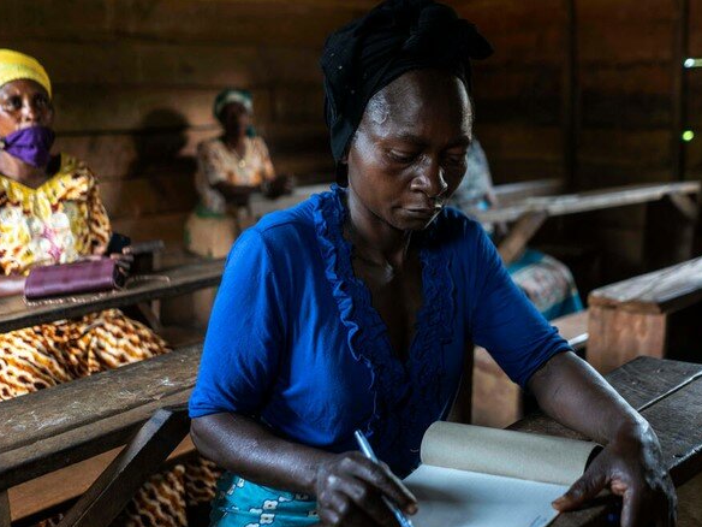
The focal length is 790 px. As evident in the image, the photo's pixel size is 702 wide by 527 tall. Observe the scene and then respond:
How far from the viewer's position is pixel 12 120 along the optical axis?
310 centimetres

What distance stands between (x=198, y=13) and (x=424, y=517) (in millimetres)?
5620

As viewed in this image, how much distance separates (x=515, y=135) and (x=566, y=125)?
597mm

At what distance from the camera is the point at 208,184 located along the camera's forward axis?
569cm

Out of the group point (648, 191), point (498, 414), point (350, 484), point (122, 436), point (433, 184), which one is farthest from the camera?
point (648, 191)

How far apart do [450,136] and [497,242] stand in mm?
3480

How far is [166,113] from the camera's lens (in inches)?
238

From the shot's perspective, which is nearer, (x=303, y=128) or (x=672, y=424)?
(x=672, y=424)

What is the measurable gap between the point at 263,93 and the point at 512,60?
2303 mm

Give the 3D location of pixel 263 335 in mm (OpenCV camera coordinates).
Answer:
(-153, 126, 1392)

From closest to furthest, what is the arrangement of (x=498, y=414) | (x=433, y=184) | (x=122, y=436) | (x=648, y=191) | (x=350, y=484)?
(x=350, y=484)
(x=433, y=184)
(x=122, y=436)
(x=498, y=414)
(x=648, y=191)

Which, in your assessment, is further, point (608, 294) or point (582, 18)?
point (582, 18)

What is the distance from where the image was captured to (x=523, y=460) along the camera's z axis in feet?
4.17

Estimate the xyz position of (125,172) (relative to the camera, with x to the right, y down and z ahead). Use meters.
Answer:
(-1.64, -0.66, 5.87)

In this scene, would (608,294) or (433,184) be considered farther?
(608,294)

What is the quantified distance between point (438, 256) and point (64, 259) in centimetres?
200

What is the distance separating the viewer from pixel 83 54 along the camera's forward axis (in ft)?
18.2

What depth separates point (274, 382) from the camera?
1.47 m

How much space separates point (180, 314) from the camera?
4778 mm

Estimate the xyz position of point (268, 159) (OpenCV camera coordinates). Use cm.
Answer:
(-63, -80, 611)

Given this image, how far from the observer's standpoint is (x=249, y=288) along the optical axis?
1404mm

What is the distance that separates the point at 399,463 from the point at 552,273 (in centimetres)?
385

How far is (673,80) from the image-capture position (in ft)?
19.8
